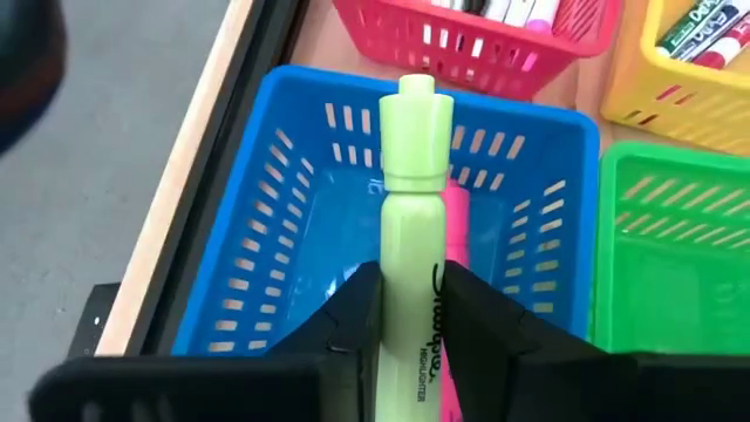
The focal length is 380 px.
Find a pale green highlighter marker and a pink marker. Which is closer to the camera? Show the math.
Pale green highlighter marker: pixel (413, 201), depth ≈ 9.3 cm
Pink marker: pixel (455, 217), depth ≈ 14.8 cm
Comparison: 9.3 < 14.8
Closer to the camera: pale green highlighter marker
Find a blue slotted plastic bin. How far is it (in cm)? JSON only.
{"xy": [281, 223], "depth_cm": 15.2}
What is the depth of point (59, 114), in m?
1.143
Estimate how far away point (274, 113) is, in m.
0.135
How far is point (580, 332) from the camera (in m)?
0.104
